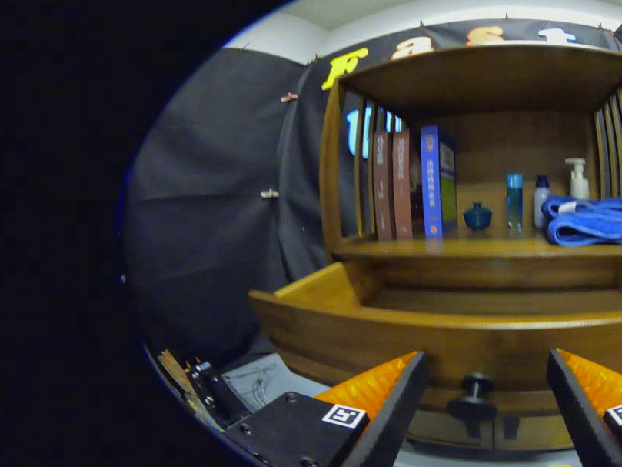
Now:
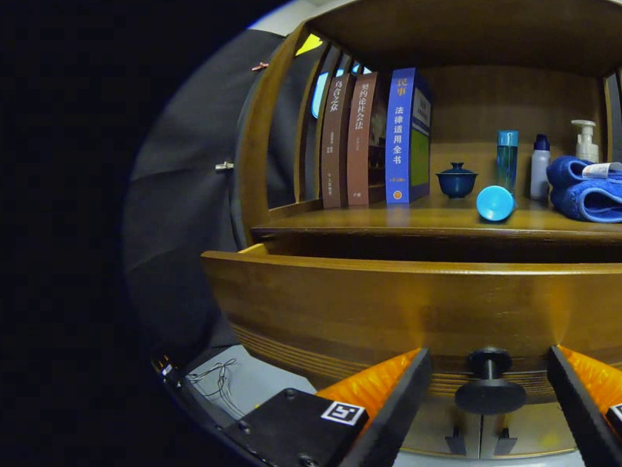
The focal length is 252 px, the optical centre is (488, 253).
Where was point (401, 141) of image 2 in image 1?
[434, 188]
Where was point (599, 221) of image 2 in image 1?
[569, 245]
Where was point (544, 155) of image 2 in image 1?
[544, 192]
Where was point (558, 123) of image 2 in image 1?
[557, 160]
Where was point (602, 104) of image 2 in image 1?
[594, 137]
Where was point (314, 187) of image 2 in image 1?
[371, 223]
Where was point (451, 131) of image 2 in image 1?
[471, 173]
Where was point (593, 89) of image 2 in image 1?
[587, 124]
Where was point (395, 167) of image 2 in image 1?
[430, 209]
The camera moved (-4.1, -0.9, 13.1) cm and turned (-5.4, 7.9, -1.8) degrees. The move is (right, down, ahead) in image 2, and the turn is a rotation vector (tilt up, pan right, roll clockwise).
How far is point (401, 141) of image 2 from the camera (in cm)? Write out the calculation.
Match in image 1: (434, 188)
Lens distortion: too large to triangulate
Depth ~ 33.0 cm
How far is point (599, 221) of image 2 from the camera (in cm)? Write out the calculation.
Match in image 1: (569, 245)
Lens distortion: too large to triangulate
Depth ~ 22.7 cm
